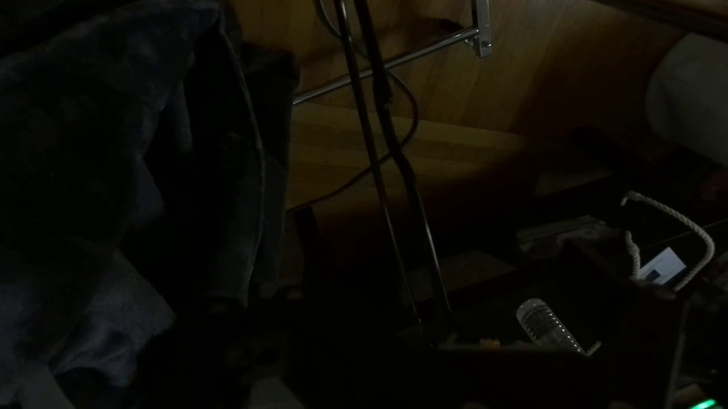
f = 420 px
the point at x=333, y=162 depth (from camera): 103.0 centimetres
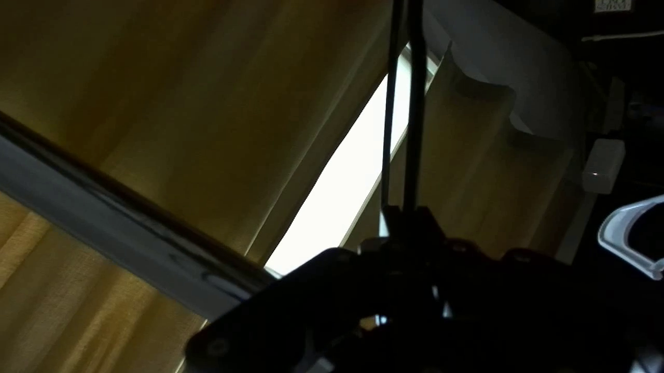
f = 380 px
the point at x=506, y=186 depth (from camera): 144.1 centimetres
